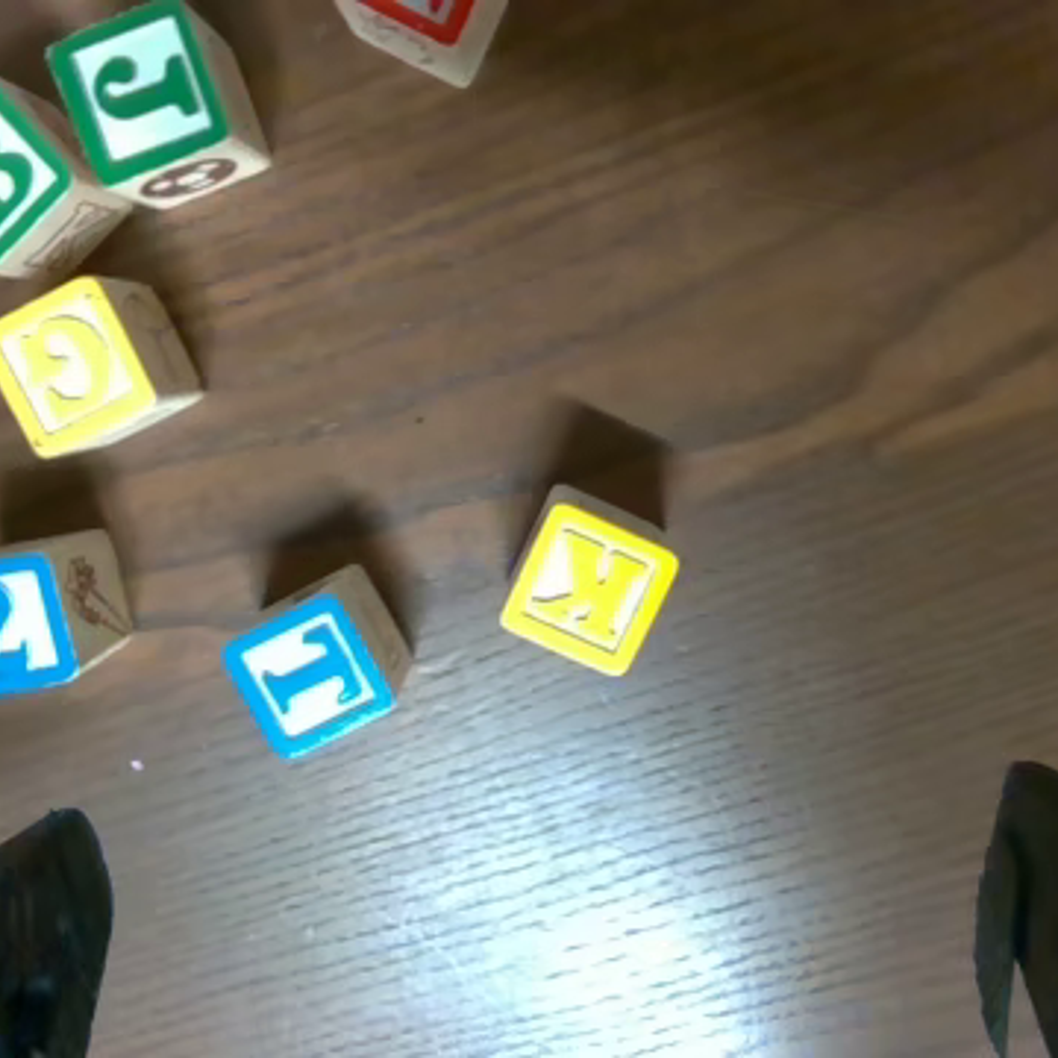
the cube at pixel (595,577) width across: 1.2 inches
